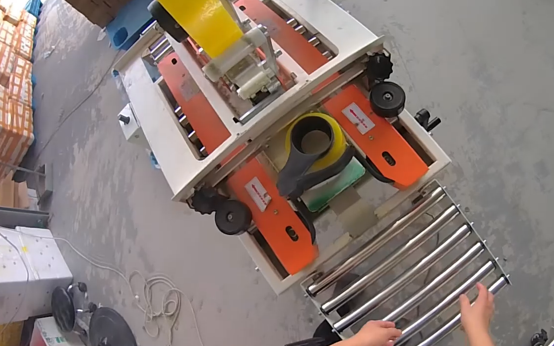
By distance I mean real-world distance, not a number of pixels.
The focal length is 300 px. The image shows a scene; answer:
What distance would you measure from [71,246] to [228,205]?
166.2cm

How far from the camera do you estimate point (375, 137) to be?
0.626 meters

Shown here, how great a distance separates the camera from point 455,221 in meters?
0.598

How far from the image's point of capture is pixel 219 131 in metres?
0.751

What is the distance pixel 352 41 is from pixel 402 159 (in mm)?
271

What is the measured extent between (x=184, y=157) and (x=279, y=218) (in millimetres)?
243

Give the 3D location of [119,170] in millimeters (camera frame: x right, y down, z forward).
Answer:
(-936, -49, 1627)

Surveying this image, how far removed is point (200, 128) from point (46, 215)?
5.974ft

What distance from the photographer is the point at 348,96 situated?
652 mm

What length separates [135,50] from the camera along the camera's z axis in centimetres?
79.1

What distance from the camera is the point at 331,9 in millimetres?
616

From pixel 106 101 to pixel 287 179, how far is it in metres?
1.822

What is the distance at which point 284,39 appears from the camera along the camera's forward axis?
742 mm

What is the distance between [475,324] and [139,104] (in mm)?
882

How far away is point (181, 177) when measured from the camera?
0.612 m

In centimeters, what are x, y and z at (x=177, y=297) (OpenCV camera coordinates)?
(-50.2, 57.7, 132.8)

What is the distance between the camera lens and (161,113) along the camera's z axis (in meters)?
0.678

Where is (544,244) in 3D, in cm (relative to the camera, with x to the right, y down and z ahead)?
(114.4, 25.9, 90.3)
